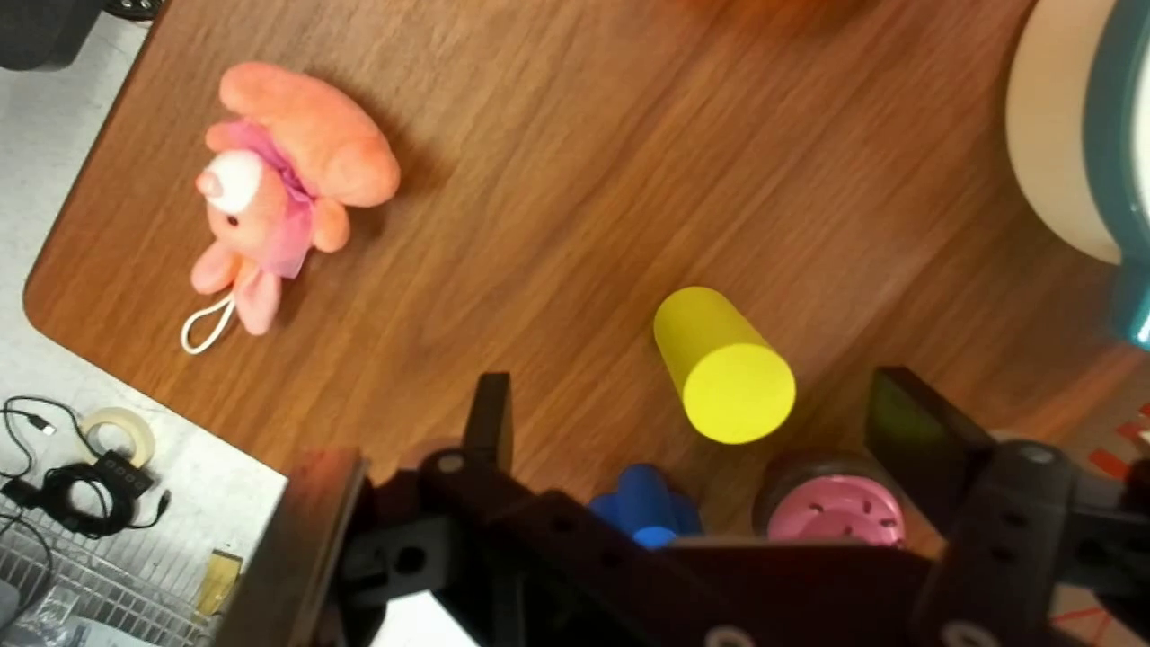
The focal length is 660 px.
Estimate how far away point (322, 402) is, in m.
0.25
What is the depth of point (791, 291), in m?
0.23
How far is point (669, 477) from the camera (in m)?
0.26
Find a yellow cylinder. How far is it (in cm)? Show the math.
Pixel: (732, 378)
Edge pixels: (682, 399), (756, 331)
Size in pixels = √((756 − 682)² + (399 − 331)²) = 100 px
Real size ≈ 2.7 cm
Depth = focal length × real size ÷ size in pixels = 660 × 2.7 ÷ 100 = 17.8 cm
